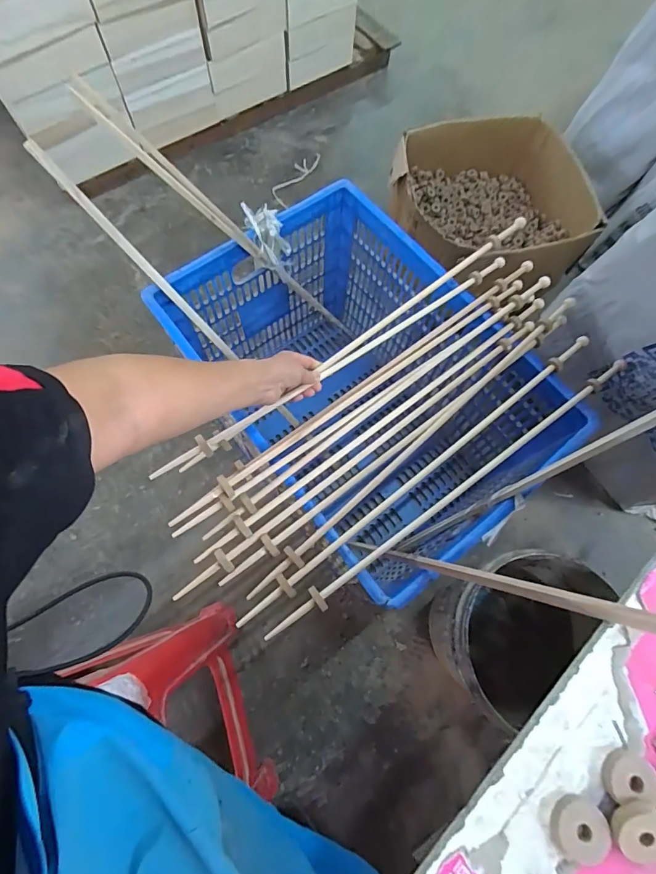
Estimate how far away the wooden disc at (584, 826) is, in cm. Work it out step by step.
Edges: (580, 795), (580, 865)
True size ≈ 4.8 cm
Size in the image = 865 - 795 = 70 px
Focal length ≈ 420 px
Depth = focal length * true size / size in the image = 420 * 4.8 / 70 = 28.8 cm
